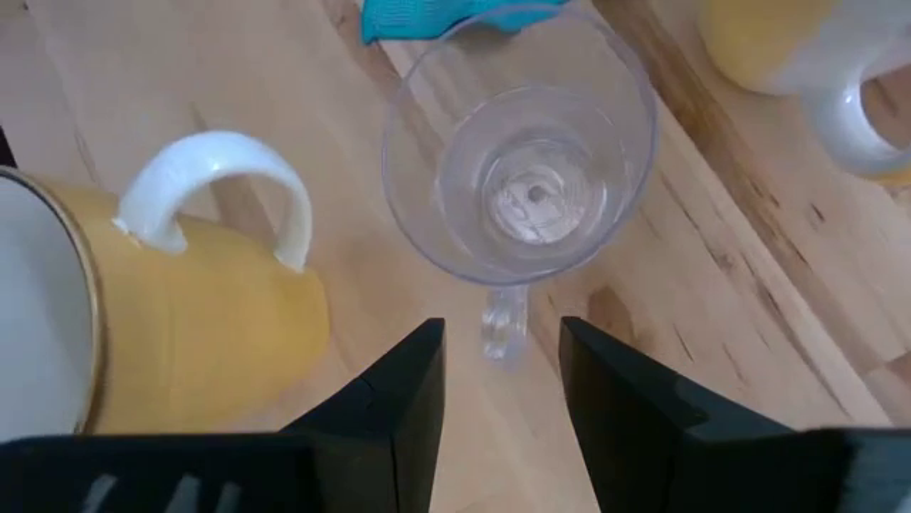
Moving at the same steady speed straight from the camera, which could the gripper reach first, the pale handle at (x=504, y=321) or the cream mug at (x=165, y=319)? The cream mug.
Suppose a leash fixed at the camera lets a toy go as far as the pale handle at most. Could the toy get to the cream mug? Yes.
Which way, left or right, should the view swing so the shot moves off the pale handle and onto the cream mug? Left.
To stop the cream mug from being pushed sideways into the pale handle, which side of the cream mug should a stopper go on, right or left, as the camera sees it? Right.
